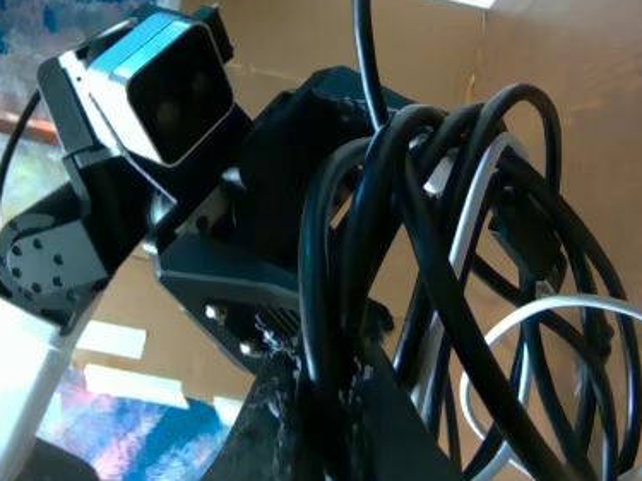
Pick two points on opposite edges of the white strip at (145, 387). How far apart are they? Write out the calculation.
Real size ~ 16.5 cm
Edges: (86, 377), (182, 394)
Size in pixels = sqrt((182 - 86)**2 + (394 - 377)**2) = 97 px
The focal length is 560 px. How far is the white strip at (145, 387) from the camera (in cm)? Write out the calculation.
Distance = focal length * real size / size in pixels = 560 * 16.5 / 97 = 95.3 cm
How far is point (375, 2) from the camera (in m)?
1.080
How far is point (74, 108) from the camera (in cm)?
28.8
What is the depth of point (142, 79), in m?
0.186
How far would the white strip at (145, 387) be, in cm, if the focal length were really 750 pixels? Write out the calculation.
Distance = focal length * real size / size in pixels = 750 * 16.5 / 97 = 127.6 cm
